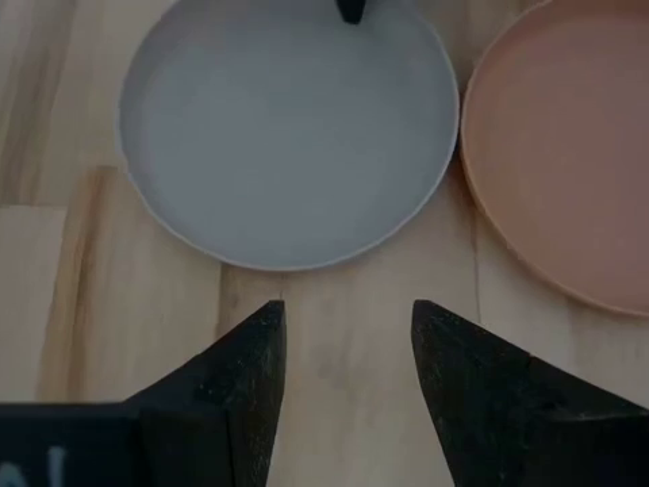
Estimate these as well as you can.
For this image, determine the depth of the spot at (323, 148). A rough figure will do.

approx. 25 centimeters

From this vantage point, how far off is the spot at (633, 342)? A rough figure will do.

approx. 22 centimeters

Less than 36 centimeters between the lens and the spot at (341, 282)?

yes

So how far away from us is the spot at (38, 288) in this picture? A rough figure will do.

approx. 23 centimeters

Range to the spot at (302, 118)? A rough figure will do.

approx. 25 centimeters

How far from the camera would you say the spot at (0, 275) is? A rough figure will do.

approx. 23 centimeters

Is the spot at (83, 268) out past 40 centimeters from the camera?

no

